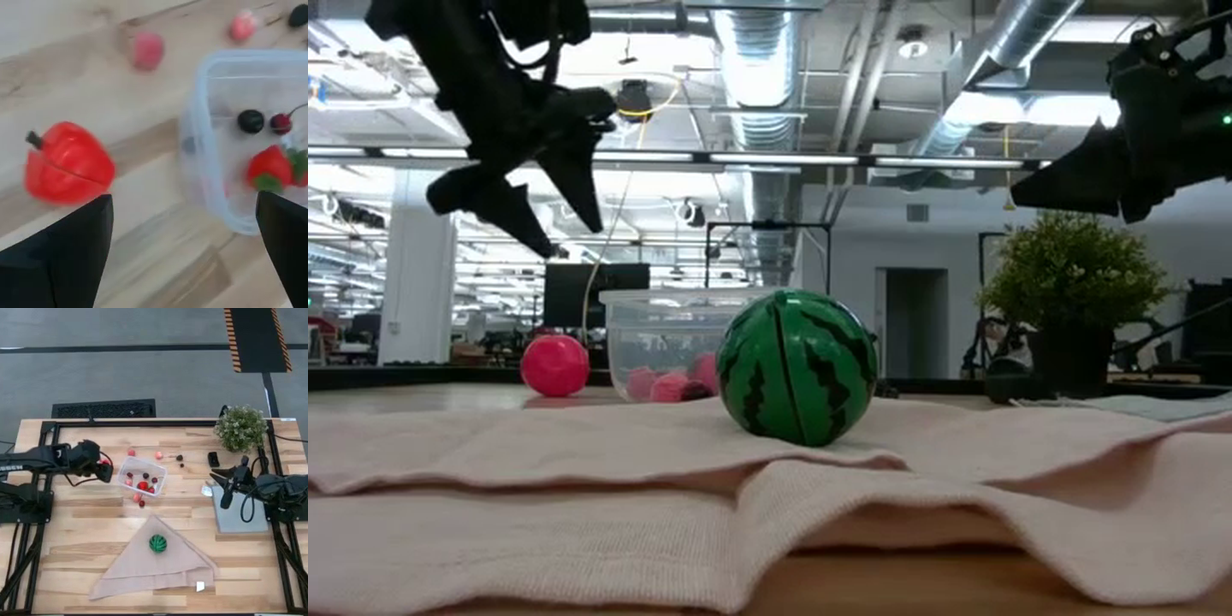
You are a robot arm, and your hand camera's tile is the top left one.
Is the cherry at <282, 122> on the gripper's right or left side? Right.
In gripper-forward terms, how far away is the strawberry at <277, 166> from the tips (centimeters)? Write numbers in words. Twelve centimetres.
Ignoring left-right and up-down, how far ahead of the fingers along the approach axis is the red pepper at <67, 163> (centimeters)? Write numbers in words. Seven centimetres.
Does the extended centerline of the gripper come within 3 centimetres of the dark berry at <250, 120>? No.
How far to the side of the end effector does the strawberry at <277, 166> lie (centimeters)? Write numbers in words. Right: nine centimetres.
